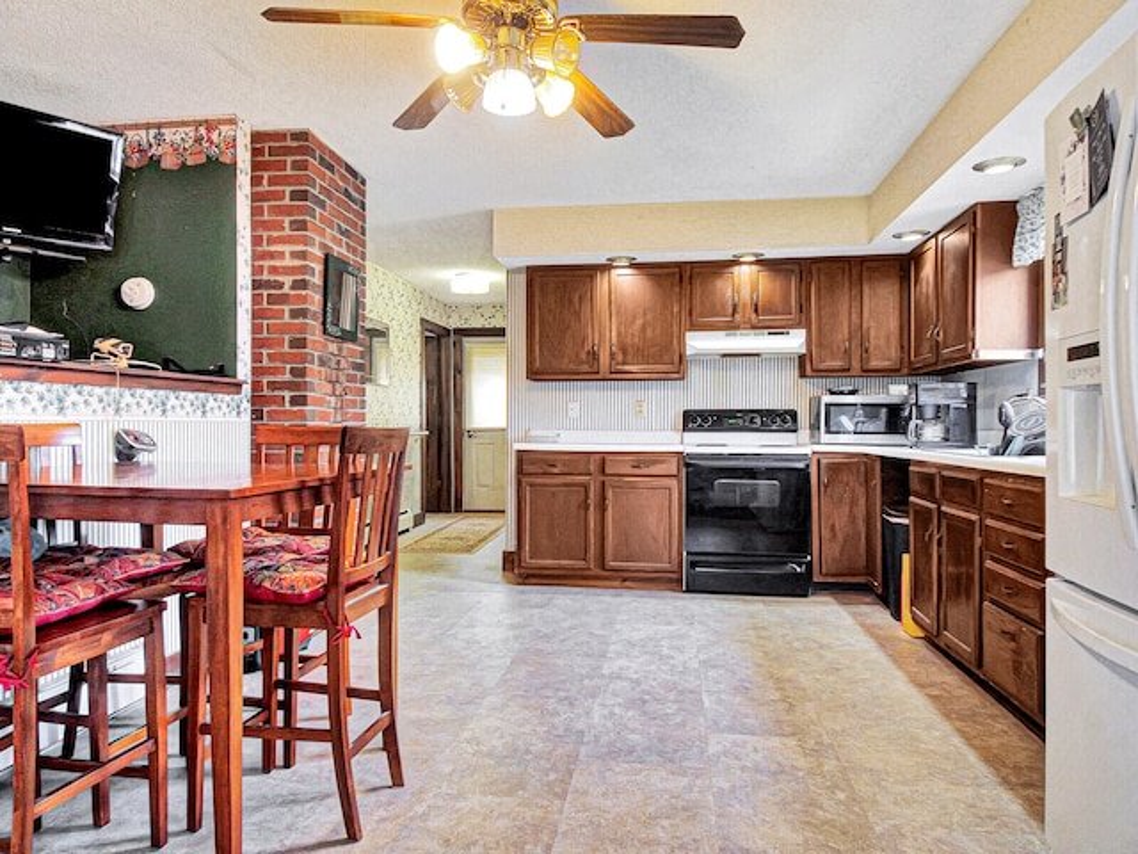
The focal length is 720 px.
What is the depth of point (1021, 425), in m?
2.836
